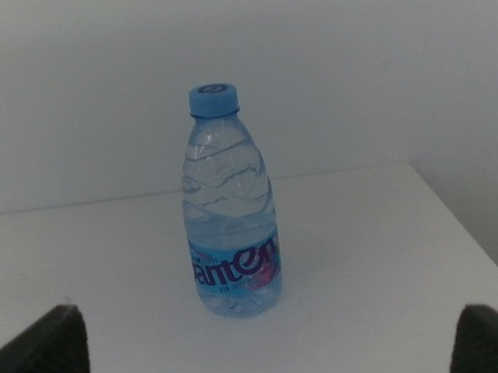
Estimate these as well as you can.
1. Should I tell someone to clear more table space for the bottle located at (228, 196) than for the blue cap located at (213, 98)?
yes
2. Is the statement that the bottle located at (228, 196) outsizes the blue cap located at (213, 98) in real life untrue?
no
